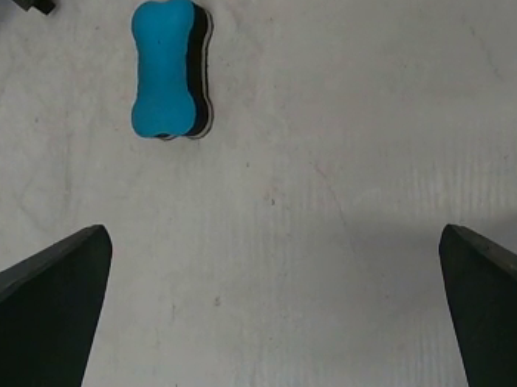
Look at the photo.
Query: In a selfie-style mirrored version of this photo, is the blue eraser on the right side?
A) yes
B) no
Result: A)
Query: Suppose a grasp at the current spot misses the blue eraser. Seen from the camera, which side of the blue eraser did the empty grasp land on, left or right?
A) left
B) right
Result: B)
